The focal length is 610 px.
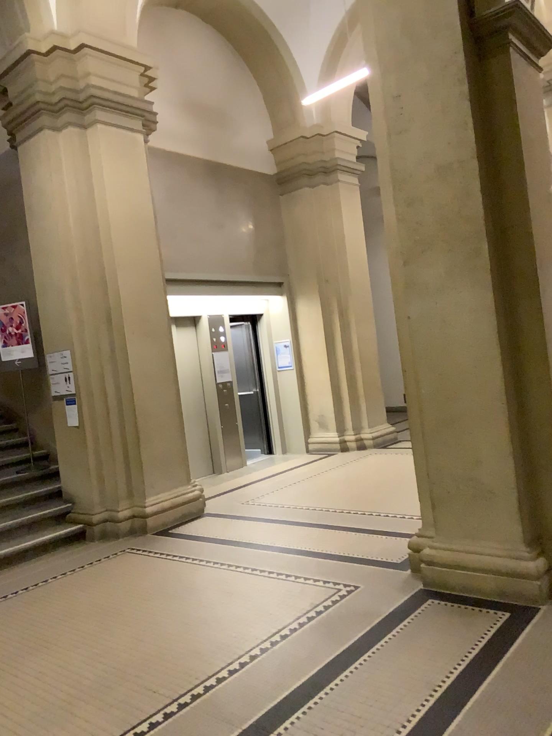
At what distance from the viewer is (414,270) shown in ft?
12.0

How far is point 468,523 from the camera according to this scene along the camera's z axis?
3545 millimetres

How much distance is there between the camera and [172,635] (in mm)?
3367

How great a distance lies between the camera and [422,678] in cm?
265

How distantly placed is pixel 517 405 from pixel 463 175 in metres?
1.32

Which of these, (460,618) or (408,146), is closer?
(460,618)

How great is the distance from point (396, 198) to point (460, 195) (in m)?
0.40

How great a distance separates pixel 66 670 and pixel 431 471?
7.53ft

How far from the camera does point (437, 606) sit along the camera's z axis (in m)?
3.35

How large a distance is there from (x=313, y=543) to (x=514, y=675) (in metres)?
2.18

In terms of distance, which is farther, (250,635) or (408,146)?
(408,146)

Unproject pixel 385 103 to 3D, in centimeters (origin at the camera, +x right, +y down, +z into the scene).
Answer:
(67, -156, 370)

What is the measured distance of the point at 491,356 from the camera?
3402 millimetres

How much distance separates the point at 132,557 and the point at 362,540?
182cm

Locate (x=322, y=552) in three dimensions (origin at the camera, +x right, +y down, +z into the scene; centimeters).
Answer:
(34, 139, 443)

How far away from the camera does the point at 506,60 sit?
3.52 metres

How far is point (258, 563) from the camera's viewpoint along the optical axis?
4.36 metres

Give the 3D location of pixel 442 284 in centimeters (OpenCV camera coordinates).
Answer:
(97, -44, 354)

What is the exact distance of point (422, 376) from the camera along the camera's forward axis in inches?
146

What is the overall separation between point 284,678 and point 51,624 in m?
1.71
